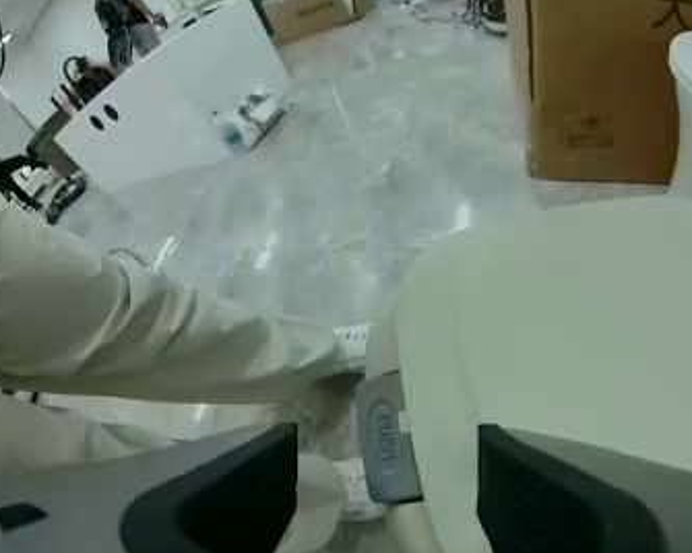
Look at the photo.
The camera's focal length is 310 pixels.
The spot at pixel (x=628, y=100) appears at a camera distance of 41 centimeters.
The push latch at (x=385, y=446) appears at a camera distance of 14 centimeters.
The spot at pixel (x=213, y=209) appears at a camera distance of 113 centimeters.
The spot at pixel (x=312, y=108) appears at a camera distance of 131 centimeters.
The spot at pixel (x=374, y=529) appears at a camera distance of 43 centimeters.
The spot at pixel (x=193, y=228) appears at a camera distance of 112 centimeters.
